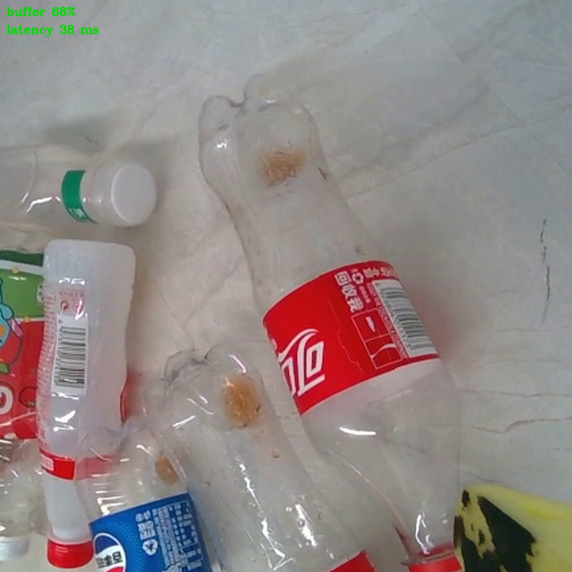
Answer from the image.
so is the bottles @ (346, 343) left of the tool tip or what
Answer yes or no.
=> no
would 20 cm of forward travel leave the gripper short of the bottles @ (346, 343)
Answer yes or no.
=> no
